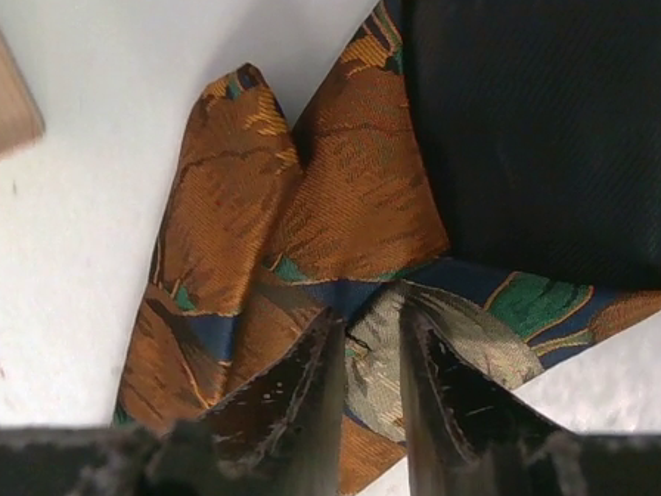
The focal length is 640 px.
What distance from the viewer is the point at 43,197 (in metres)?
0.18

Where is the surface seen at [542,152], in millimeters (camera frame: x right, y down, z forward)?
(39, -18, 115)

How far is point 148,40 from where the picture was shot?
144 millimetres

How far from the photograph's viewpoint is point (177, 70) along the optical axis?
14.4cm

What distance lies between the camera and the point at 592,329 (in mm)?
123

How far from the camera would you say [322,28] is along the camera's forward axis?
0.13 meters

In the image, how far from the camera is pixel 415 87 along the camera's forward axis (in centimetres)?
12.3

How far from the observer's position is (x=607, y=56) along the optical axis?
105 millimetres

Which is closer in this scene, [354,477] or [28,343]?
[354,477]

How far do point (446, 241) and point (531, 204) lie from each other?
19mm

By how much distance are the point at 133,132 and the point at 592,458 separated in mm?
141

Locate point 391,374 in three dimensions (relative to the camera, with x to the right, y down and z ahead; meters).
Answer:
(0.014, 0.029, 0.145)

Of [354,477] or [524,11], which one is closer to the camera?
[524,11]

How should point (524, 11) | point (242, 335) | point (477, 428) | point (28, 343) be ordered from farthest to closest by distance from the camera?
point (28, 343) → point (242, 335) → point (524, 11) → point (477, 428)

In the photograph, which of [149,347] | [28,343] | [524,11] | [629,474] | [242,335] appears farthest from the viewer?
[28,343]

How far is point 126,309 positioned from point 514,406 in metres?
0.13

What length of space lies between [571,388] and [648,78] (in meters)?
0.07

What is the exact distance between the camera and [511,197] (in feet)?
0.40

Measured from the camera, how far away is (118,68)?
150 mm

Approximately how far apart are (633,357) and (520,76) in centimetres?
6.7

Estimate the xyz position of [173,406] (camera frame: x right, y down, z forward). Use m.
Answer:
(-0.042, 0.043, 0.174)

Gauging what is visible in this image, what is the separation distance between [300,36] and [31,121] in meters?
0.08

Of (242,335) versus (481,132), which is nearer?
(481,132)
